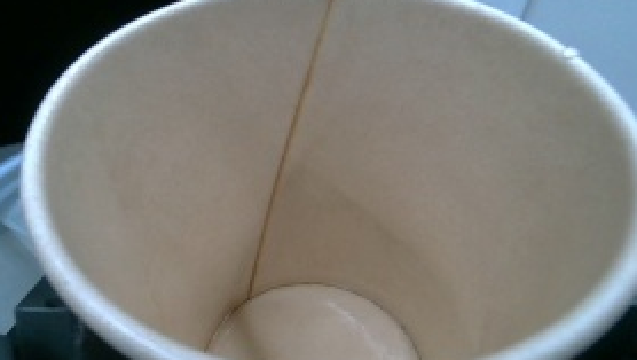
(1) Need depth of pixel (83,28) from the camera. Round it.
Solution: 114 cm
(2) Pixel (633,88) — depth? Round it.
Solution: 11 cm
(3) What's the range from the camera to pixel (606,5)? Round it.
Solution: 11 cm
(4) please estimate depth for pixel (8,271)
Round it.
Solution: 17 cm
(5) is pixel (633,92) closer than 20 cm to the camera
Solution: Yes
